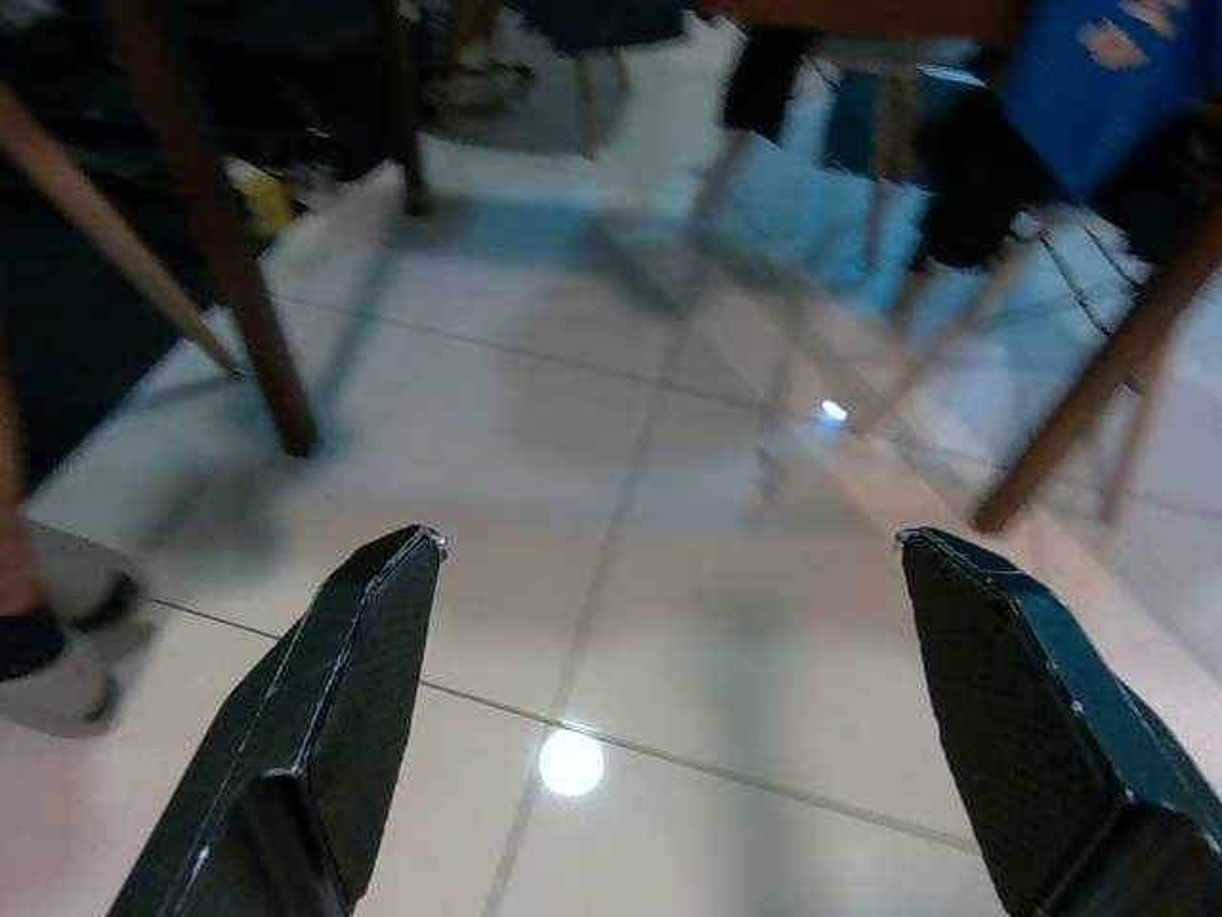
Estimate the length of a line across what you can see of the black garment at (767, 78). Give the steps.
Physical size: about 8.6 cm
Edge pixels: (736, 67), (790, 87)
Apparent size = sqrt((790 - 736)^2 + (87 - 67)^2) = 58 px
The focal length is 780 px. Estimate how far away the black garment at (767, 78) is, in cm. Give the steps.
Distance from the camera = focal length * physical size / apparent size = 780 * 8.6 / 58 = 115.7 cm
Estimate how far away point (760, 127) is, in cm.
119.4
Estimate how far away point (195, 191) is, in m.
0.748
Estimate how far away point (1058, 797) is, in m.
0.072
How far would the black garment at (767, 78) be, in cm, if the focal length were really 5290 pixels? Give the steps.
Distance from the camera = focal length * physical size / apparent size = 5290 * 8.6 / 58 = 784.4 cm
